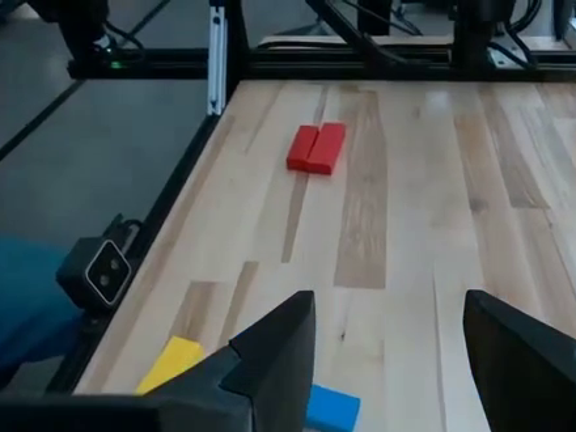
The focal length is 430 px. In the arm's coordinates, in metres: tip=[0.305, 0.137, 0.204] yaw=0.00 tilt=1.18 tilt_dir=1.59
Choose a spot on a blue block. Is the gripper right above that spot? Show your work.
Blue block: pixel (331, 406)
Spot straight below the gripper: below the image
Error right in the image ≈ -0.032 m
Error up in the image ≈ 0.067 m
Image right, in the arm's axes = (cos(yaw), sin(yaw)) = (cos(0.00), sin(0.00)) = (1.000, 0.000)
Image up, in the arm's axes = (-sin(yaw), cos(yaw)) = (0.000, 1.000)
Move = error right × image right + error up × image up = -0.032 × (1.000, 0.000) + 0.067 × (0.000, 1.000) = (-0.032, 0.067) m
Target = tip + move = (0.305, 0.137) + (-0.032, 0.067) = (0.273, 0.204) m
Length of the move = √((-0.032)² + 0.067²) = 0.074 m
Lined up (within 0.02 m)? 0.074 ≥ 0.02, so no
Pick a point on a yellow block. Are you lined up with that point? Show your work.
Yellow block: pixel (182, 354)
Spot straight below the gripper: below the image
Error right in the image ≈ -0.145 m
Error up in the image ≈ 0.107 m
Image right, in the arm's axes = (cos(yaw), sin(yaw)) = (cos(0.00), sin(0.00)) = (1.000, 0.000)
Image up, in the arm's axes = (-sin(yaw), cos(yaw)) = (0.000, 1.000)
Move = error right × image right + error up × image up = -0.145 × (1.000, 0.000) + 0.107 × (0.000, 1.000) = (-0.145, 0.107) m
Target = tip + move = (0.305, 0.137) + (-0.145, 0.107) = (0.160, 0.244) m
Length of the move = √((-0.145)² + 0.107²) = 0.180 m
Lined up (within 0.02 m)? 0.180 ≥ 0.02, so no
